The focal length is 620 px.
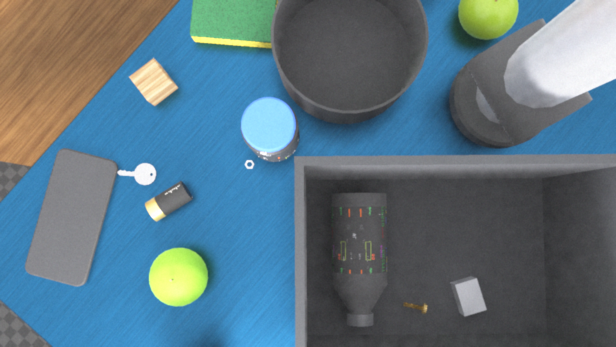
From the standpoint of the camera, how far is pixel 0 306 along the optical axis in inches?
65.58

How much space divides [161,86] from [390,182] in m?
0.293

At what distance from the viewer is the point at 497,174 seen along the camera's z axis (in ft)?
2.210

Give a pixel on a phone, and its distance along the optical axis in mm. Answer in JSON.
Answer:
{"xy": [71, 217], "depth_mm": 744}

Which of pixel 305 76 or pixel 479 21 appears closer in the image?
pixel 479 21

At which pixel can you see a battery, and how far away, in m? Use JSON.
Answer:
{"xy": [168, 201], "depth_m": 0.727}

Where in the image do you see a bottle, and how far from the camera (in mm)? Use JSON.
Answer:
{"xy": [359, 253], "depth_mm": 683}

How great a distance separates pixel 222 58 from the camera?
0.764 m

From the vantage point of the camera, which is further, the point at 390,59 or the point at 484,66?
the point at 390,59

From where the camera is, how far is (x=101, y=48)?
1292 millimetres

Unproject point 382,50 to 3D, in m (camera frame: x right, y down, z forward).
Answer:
(0.091, -0.150, 0.760)

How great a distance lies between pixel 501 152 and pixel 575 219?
0.133 meters

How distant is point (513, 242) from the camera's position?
74.5 centimetres

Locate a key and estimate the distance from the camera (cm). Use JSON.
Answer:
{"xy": [141, 173], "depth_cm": 75.2}

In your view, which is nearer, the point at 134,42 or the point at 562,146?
the point at 562,146

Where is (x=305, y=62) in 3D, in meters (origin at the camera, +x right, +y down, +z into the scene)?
(-0.003, -0.135, 0.759)

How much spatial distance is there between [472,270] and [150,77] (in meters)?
0.443

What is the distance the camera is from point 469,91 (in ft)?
2.378

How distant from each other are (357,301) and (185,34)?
1.249 ft

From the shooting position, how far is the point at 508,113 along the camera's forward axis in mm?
630

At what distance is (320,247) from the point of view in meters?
0.745
